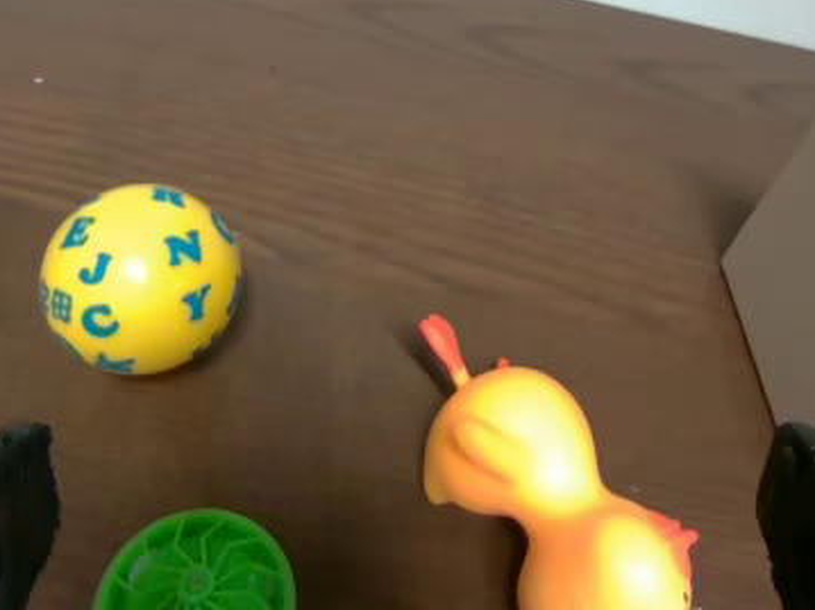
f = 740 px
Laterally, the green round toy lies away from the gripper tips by 2 inches left.
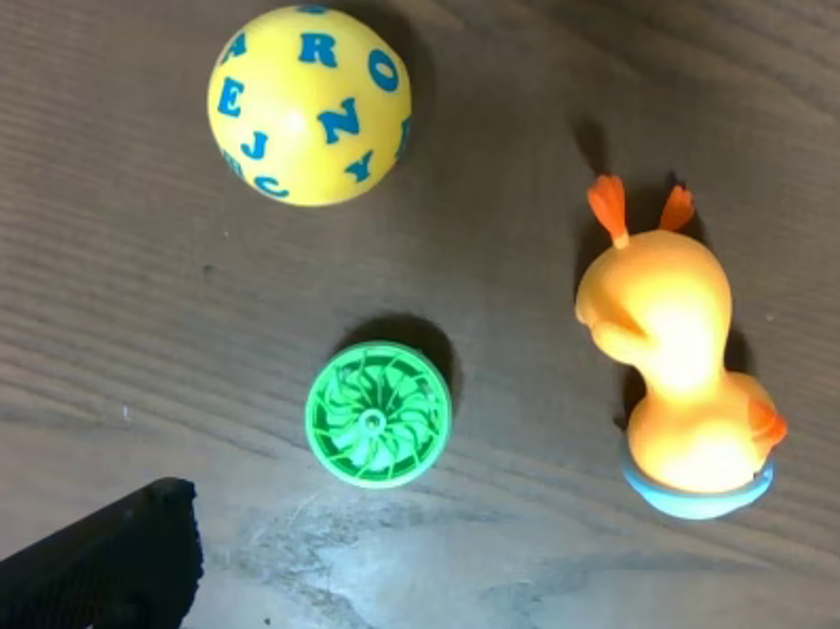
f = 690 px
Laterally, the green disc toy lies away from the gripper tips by 2 inches left.
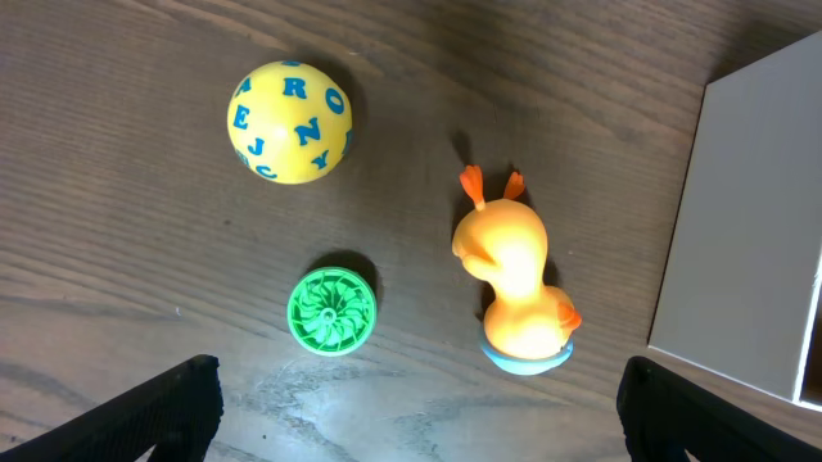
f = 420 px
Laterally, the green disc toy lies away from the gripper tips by 2 inches left.
